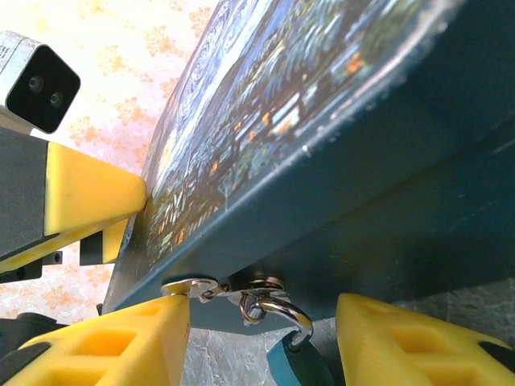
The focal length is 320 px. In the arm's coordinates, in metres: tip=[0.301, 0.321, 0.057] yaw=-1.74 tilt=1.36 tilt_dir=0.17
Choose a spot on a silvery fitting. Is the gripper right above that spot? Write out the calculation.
Silvery fitting: at (261, 285)
Going straight down, the gripper lands at: (262, 308)
Error right in the picture ≈ 0.008 m
Error up in the picture ≈ 0.002 m
Picture right, in the arm's axes = (cos(yaw), sin(yaw)) = (cos(-1.74), sin(-1.74)) = (-0.168, -0.986)
Picture up, in the arm's axes = (-sin(yaw), cos(yaw)) = (0.986, -0.168)
Move = error right × picture right + error up × picture up = 0.008 × (-0.168, -0.986) + 0.002 × (0.986, -0.168) = (0.001, -0.008) m
New position = tip + move = (0.301, 0.321) + (0.001, -0.008) = (0.302, 0.313) m
Length of the move = √(0.001² + (-0.008)²) = 0.008 m
Lined up (within 0.02 m)? 0.008 < 0.02, so yes
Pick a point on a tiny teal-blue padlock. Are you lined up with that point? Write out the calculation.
Tiny teal-blue padlock: at (289, 364)
Going straight down, the gripper lands at: (262, 308)
Error right in the picture ≈ -0.014 m (measured parallel to the ground, though from here the point appears right of the landing spot)
Error up in the picture ≈ -0.011 m
Picture right, in the arm's axes = (cos(yaw), sin(yaw)) = (cos(-1.74), sin(-1.74)) = (-0.168, -0.986)
Picture up, in the arm's axes = (-sin(yaw), cos(yaw)) = (0.986, -0.168)
Move = error right × picture right + error up × picture up = -0.014 × (-0.168, -0.986) + (-0.011) × (0.986, -0.168) = (-0.008, 0.016) m
New position = tip + move = (0.301, 0.321) + (-0.008, 0.016) = (0.293, 0.337) m
Length of the move = √((-0.008)² + 0.016²) = 0.018 m
Lined up (within 0.02 m)? 0.018 < 0.02, so yes
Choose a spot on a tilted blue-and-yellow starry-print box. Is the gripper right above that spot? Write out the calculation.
Tilted blue-and-yellow starry-print box: at (322, 161)
Going straight down, the gripper lands at: (262, 308)
Error right in the picture ≈ 0.058 m
Error up in the picture ≈ -0.004 m
Picture right, in the arm's axes = (cos(yaw), sin(yaw)) = (cos(-1.74), sin(-1.74)) = (-0.168, -0.986)
Picture up, in the arm's axes = (-sin(yaw), cos(yaw)) = (0.986, -0.168)
Move = error right × picture right + error up × picture up = 0.058 × (-0.168, -0.986) + (-0.004) × (0.986, -0.168) = (-0.014, -0.057) m
New position = tip + move = (0.301, 0.321) + (-0.014, -0.057) = (0.287, 0.264) m
Length of the move = √((-0.014)² + (-0.057)²) = 0.059 m
Lined up (within 0.02 m)? 0.059 ≥ 0.02, so no
